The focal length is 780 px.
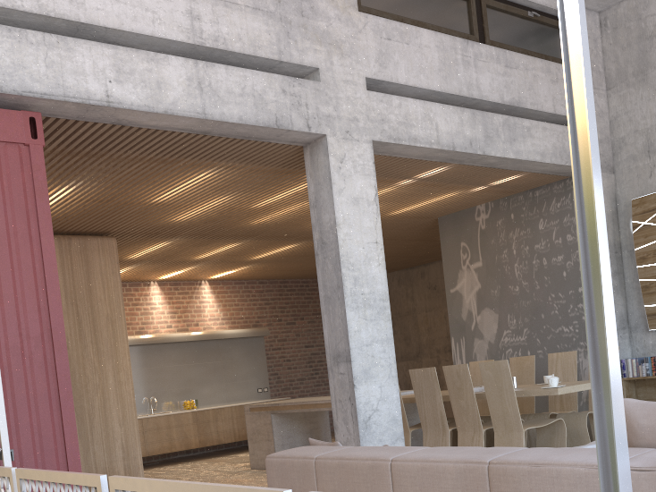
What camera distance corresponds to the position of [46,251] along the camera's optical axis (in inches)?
208

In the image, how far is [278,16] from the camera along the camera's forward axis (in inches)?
270

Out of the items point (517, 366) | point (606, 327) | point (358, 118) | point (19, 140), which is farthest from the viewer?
point (517, 366)

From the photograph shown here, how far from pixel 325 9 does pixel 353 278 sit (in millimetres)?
2303

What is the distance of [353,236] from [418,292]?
9883 mm

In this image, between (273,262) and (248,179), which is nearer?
(248,179)

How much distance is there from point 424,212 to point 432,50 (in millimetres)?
3248

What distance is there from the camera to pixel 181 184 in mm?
7989

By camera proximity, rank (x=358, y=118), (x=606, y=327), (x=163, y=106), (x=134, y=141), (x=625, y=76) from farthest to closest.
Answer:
1. (x=625, y=76)
2. (x=358, y=118)
3. (x=134, y=141)
4. (x=163, y=106)
5. (x=606, y=327)

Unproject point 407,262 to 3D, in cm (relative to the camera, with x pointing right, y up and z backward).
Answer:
(158, -34, -1592)

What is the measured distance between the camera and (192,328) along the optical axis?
1469 centimetres

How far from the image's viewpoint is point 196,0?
636 centimetres

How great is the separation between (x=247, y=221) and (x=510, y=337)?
3.77m

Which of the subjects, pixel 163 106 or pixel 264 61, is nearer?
pixel 163 106

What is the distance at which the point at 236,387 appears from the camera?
14.5m

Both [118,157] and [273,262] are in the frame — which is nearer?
[118,157]

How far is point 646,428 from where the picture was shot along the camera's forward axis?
317 cm

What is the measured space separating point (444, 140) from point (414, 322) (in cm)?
917

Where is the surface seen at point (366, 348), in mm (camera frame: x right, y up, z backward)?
(340, -881, -6787)

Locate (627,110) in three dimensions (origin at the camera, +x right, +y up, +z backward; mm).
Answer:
(3485, 1529, -9703)

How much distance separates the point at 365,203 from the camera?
7.10 m

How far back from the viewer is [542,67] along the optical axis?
917 centimetres

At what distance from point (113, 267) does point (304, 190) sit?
263cm
